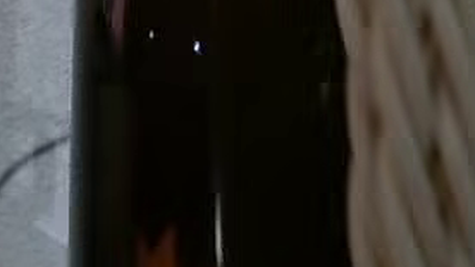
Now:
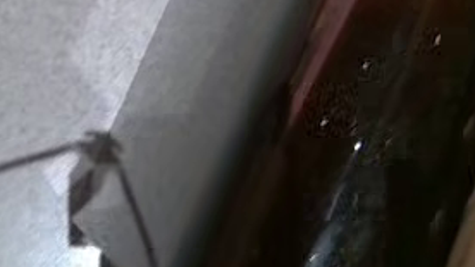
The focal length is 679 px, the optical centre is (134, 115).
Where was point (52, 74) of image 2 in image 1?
[6, 129]
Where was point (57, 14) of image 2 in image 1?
out of view
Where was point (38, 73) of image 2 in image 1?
out of view
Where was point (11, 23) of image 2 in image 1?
out of view
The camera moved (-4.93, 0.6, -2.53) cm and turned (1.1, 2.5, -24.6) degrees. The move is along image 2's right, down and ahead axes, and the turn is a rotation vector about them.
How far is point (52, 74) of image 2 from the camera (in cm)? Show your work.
In image 1: (6, 129)
Lens distortion: small
Without the rotation = (6, 129) rotated by (-1.1, -2.5, 24.6) degrees = (-21, 80)
Shift in x = -21 − 52 = -73 px
Pixels from centre = -21 − 134 = -155 px
Depth = (focal length × move right − pixels from centre × move ahead) / shift = (679 × (-4.93) − (-155) × (-2.53)) / (-73) = (-3347.47 − 392.15) / (-73) = -3739.62 / (-73) = 51.2 cm
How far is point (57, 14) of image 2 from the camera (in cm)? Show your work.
In image 1: out of view, so can't triangulate
Depth ≈ 51.6 cm
